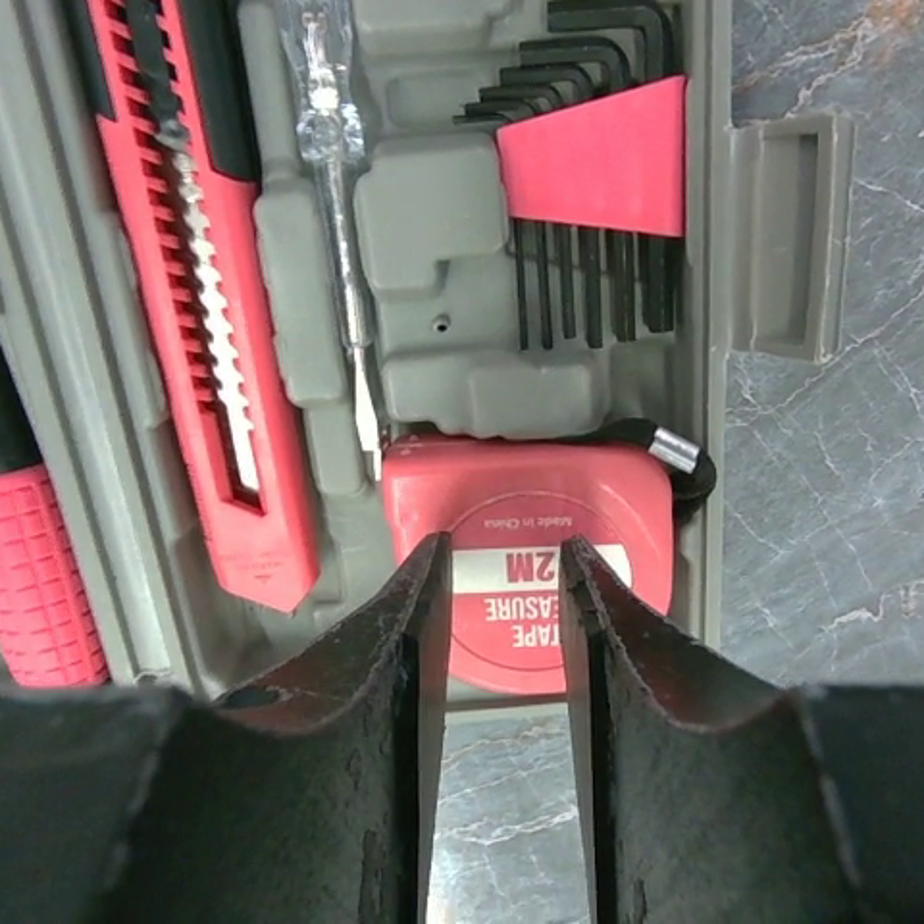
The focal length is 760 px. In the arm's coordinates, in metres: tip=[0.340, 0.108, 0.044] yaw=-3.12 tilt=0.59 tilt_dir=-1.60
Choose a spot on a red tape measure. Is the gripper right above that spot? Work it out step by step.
Red tape measure: pixel (518, 482)
Spot straight below the gripper: (503, 542)
Gap right in the image ~ 0.003 m
Gap up in the image ~ 0.012 m
Image right, in the arm's axes = (cos(yaw), sin(yaw)) = (cos(-3.12), sin(-3.12)) = (-1.000, -0.022)
Image up, in the arm's axes = (-sin(yaw), cos(yaw)) = (0.022, -1.000)
Move = gap right * image right + gap up * image up = 0.003 * (-1.000, -0.022) + 0.012 * (0.022, -1.000) = (-0.003, -0.012) m
Goal = tip + move = (0.340, 0.108) + (-0.003, -0.012) = (0.337, 0.096) m
Distance to move = sqrt((-0.003)**2 + (-0.012)**2) = 0.012 m
Lined up (within 0.02 m)? 0.012 < 0.02, so yes
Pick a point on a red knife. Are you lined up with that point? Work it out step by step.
Red knife: pixel (210, 308)
Spot straight below the gripper: (503, 542)
Gap right in the image ~ -0.056 m
Gap up in the image ~ 0.046 m
Image right, in the arm's axes = (cos(yaw), sin(yaw)) = (cos(-3.12), sin(-3.12)) = (-1.000, -0.022)
Image up, in the arm's axes = (-sin(yaw), cos(yaw)) = (0.022, -1.000)
Move = gap right * image right + gap up * image up = -0.056 * (-1.000, -0.022) + 0.046 * (0.022, -1.000) = (0.057, -0.045) m
Goal = tip + move = (0.340, 0.108) + (0.057, -0.045) = (0.397, 0.063) m
Distance to move = sqrt(0.057**2 + (-0.045)**2) = 0.073 m
Lined up (within 0.02 m)? 0.073 >= 0.02, so no
